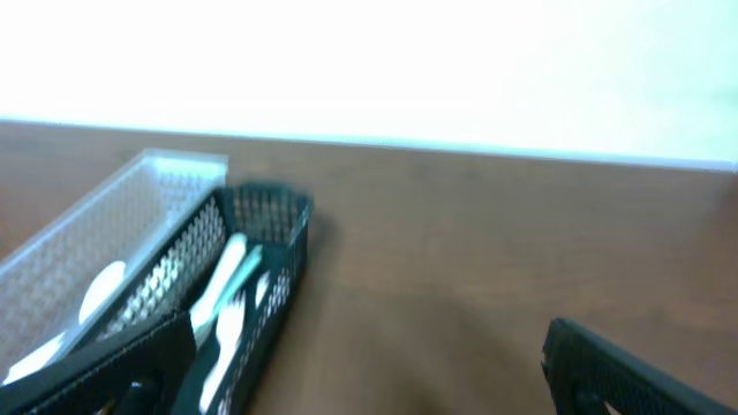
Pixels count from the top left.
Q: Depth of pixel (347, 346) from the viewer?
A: Approximately 36.9 cm.
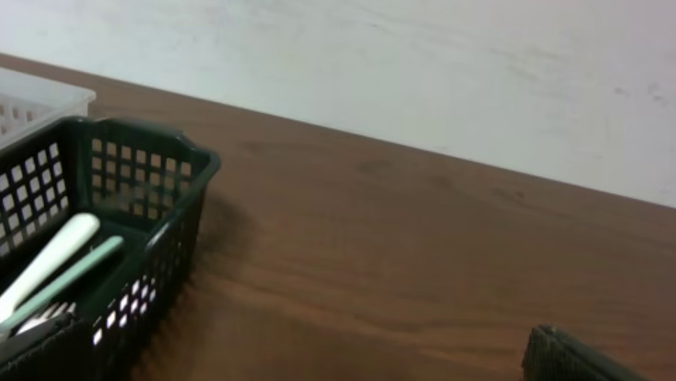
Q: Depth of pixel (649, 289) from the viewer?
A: Approximately 45.1 cm.
